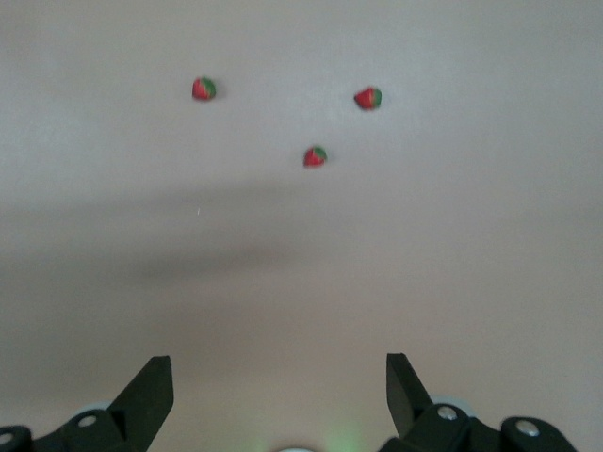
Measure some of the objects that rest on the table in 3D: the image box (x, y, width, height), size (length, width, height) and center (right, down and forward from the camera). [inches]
1. red strawberry: [192, 77, 24, 24], [1.2, 1.1, 0.8], [-5.6, -7.9, 21.2] in
2. red strawberry: [354, 87, 28, 23], [1.4, 1.2, 0.7], [4.0, -7.4, 21.4] in
3. red strawberry: [303, 146, 24, 22], [1.3, 1.1, 0.7], [0.8, -4.2, 22.1] in

